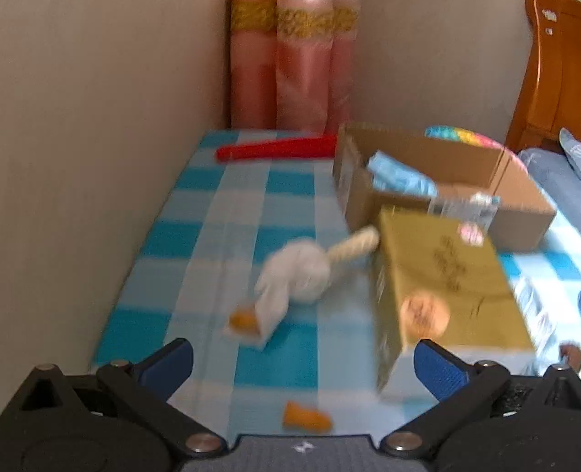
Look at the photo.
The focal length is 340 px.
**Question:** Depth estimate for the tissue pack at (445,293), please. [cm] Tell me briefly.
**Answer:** 19.2 cm, roughly.

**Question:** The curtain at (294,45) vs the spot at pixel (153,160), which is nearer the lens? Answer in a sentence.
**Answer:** The nearer one is the spot at pixel (153,160).

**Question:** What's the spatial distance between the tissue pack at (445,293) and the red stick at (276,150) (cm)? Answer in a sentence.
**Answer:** I get 31.1 cm.

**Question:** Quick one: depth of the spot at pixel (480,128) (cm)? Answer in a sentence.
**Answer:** I'd estimate 112.9 cm.

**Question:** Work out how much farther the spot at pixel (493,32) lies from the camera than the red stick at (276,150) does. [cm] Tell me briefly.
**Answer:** About 44.2 cm.

